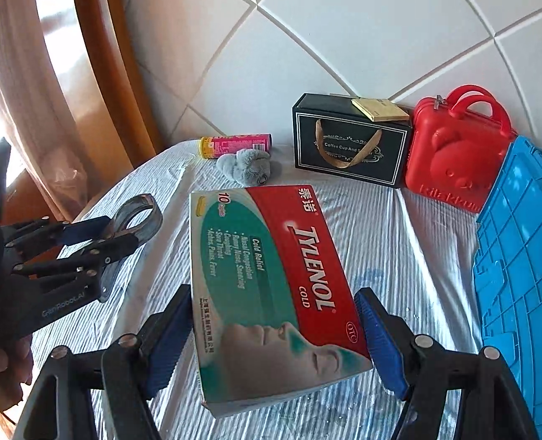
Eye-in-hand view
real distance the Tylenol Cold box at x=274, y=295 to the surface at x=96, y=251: 5.4 in
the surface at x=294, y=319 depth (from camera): 3.9 in
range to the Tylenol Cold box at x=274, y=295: 4.2 in
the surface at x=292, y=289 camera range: 4.3 in
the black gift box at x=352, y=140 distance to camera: 22.0 in
